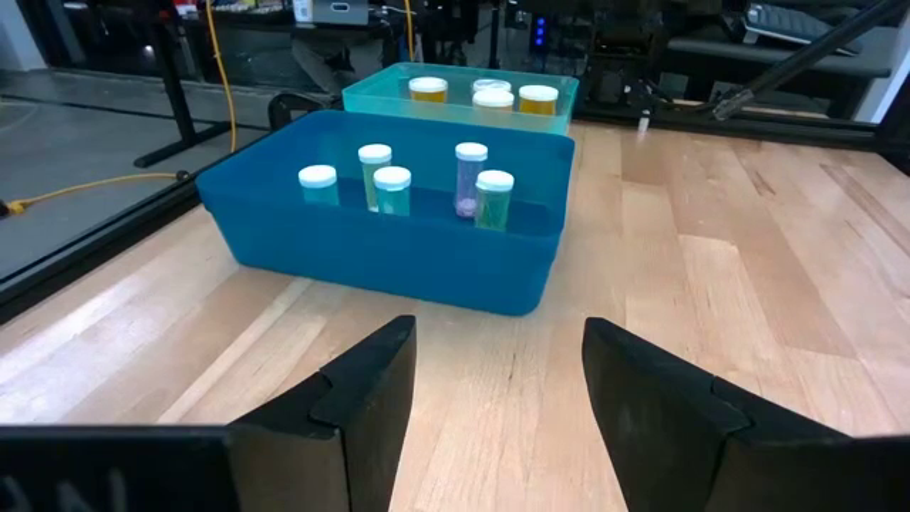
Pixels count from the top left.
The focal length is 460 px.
Query: For alignment with the blue bin at (421, 256), is a rightward move of the end effector required?
Result: Nope
Query: How far would my fingertips travel in a straight line to get to the white cap at (317, 177)? Reply in plain English.
Result: The white cap at (317, 177) is located 268mm from the end effector's fingertips.
Query: What distance along the pointing axis separates the jaws from the blue bin at (421, 256)? Reply in plain English.
Result: The gripper's remaining advance to be level with the blue bin at (421, 256) is 186mm.
